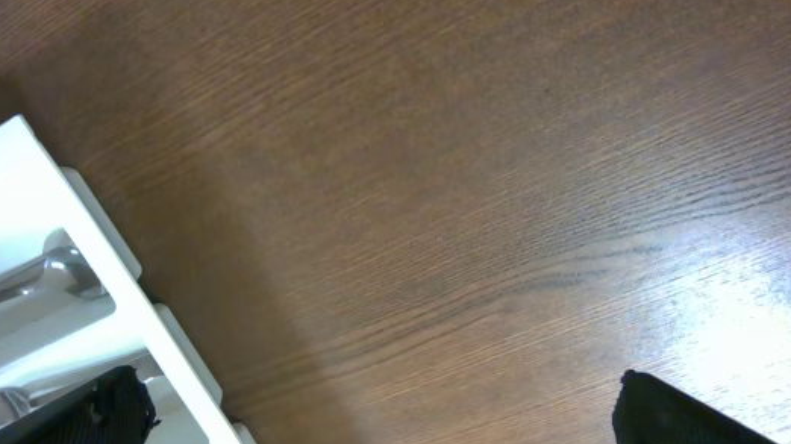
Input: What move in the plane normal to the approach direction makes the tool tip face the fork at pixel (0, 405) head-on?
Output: 298 millimeters left, 224 millimeters down.
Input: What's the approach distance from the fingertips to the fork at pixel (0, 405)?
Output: About 210 millimeters.
